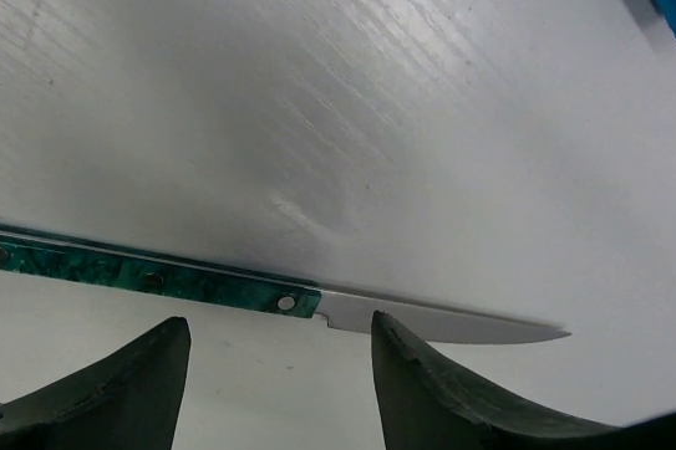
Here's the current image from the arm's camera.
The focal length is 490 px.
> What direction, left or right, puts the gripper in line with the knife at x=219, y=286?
left
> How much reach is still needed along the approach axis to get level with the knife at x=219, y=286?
approximately 22 millimetres
